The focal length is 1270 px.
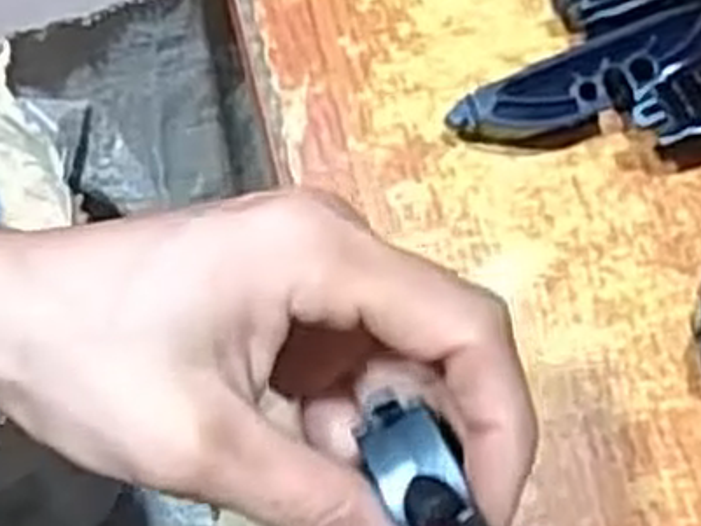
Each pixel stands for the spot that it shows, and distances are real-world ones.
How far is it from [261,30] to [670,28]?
0.111 m

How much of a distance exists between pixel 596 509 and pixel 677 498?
0.020m

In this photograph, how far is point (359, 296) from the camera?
9.27 inches

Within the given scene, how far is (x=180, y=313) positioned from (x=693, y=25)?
0.179 meters

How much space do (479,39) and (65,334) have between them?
0.168 m

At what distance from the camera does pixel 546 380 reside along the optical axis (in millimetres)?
326

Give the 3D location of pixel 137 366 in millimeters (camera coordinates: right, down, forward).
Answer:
(-39, 19, 233)

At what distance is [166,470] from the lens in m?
0.237

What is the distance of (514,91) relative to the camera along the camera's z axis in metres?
0.332

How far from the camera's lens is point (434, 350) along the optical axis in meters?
0.237

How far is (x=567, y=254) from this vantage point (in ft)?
1.112

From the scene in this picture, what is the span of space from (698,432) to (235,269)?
0.149m

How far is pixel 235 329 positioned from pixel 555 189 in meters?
0.134

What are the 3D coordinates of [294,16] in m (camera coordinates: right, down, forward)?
(-0.016, -0.069, 0.352)

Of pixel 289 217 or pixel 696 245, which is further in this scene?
pixel 696 245

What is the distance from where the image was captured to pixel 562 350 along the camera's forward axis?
331 millimetres

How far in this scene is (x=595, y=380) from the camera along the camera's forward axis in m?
0.329

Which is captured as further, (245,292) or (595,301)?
(595,301)

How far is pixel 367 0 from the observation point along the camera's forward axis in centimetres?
35.6

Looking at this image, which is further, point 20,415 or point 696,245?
point 696,245

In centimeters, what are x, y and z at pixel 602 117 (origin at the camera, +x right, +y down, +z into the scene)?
(6.8, -4.0, 34.8)
